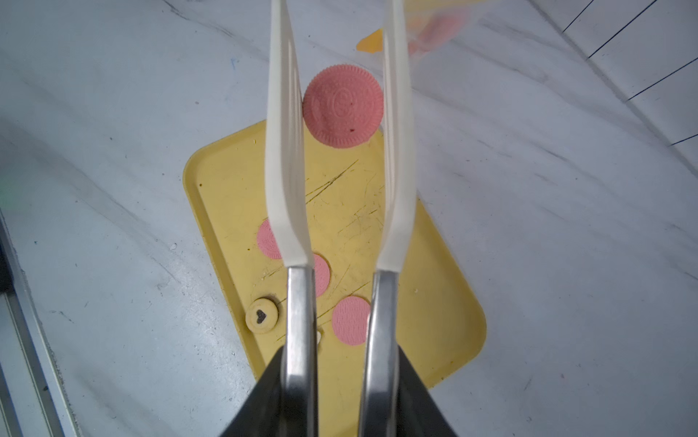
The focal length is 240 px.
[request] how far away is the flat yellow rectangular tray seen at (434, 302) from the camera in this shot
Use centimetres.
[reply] 25.4 centimetres
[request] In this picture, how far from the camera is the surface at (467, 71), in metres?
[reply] 0.326 metres
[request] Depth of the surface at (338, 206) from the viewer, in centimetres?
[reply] 27.3 centimetres
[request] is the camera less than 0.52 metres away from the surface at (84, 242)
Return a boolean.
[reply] true
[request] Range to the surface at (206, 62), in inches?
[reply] 12.2 inches
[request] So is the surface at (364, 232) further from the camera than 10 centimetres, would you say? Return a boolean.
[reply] true
